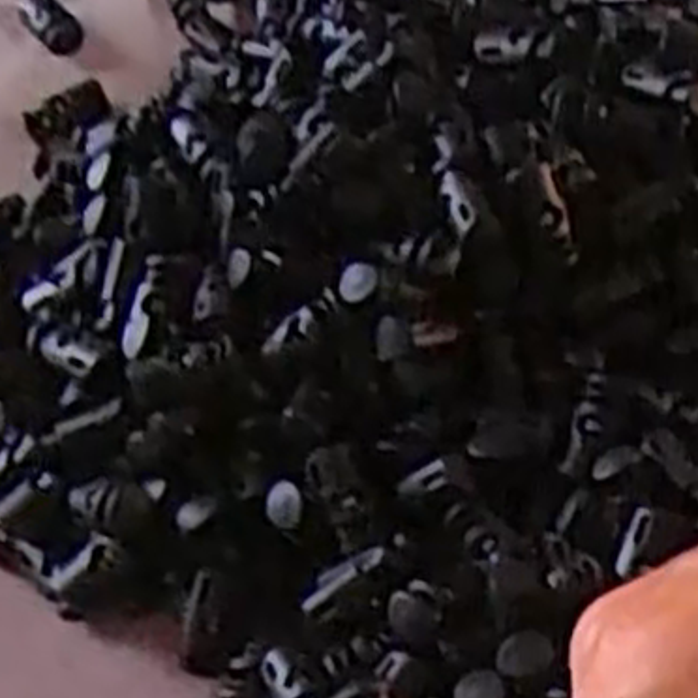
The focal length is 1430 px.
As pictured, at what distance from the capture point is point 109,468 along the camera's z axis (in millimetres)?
367

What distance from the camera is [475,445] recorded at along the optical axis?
1.163 ft

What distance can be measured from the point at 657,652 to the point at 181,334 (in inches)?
7.90

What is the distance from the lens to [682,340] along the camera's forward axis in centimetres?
36.2

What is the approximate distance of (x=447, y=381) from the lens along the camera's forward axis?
36.3 centimetres

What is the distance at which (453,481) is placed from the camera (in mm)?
349

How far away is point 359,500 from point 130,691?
0.246ft

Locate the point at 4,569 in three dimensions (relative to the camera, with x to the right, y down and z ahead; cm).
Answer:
(-8.9, 5.9, 38.7)

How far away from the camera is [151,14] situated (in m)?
0.509

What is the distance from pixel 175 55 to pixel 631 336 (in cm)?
20.2

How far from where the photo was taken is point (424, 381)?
36.3 cm

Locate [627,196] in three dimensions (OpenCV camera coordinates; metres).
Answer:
(0.074, -0.041, 0.376)

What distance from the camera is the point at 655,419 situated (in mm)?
352

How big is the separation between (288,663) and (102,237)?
0.137 metres

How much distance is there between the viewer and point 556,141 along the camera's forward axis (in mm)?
381

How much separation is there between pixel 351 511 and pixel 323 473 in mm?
12

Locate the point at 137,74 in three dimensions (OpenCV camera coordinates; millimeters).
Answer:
(-67, -89, 491)
